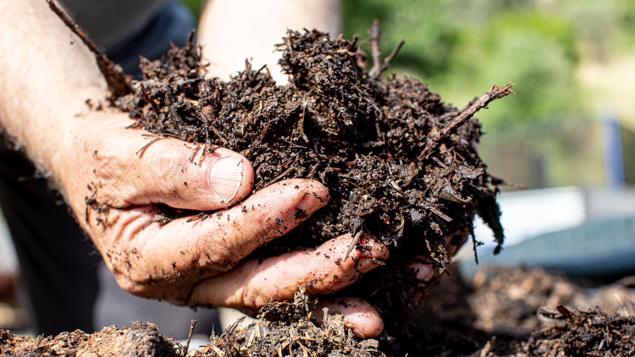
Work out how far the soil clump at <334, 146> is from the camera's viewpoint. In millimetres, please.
It's 176 mm away.
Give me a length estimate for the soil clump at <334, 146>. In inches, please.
Somewhere around 7.1 in.
